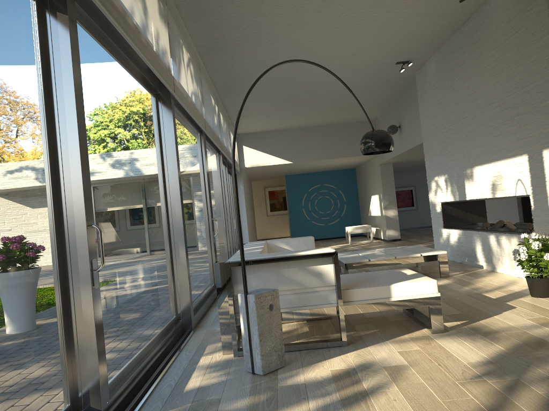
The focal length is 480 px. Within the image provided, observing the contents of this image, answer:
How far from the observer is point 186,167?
4.85 meters

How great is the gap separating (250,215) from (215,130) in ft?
22.0

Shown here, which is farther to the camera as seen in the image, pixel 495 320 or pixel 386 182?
pixel 386 182

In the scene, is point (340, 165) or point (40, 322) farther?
point (340, 165)

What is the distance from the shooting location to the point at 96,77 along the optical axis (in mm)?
2721

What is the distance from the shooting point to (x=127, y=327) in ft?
9.26

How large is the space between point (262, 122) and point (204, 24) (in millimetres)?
5642

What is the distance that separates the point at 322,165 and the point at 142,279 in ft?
33.8

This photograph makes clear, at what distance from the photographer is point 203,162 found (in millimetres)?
5990

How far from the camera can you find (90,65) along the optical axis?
2649mm

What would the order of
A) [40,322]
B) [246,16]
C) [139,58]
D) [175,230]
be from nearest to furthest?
[40,322]
[139,58]
[175,230]
[246,16]

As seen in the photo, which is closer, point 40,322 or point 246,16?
point 40,322

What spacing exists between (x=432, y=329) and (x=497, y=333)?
0.41 m

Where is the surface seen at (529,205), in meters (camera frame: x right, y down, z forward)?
(4.90, 0.11, 9.11)

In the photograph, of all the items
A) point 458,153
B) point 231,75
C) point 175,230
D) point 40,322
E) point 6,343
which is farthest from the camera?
point 231,75

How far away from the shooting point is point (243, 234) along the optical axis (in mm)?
11788

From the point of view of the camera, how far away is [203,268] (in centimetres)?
528

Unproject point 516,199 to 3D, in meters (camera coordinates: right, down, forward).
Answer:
(4.63, 0.00, 9.12)

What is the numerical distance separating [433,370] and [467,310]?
1.49m

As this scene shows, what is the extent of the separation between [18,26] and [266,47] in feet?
13.8

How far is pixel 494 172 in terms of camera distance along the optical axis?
5430mm

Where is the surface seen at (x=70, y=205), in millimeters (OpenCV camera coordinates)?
(-972, 30, 2265)

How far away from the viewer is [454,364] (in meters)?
2.66
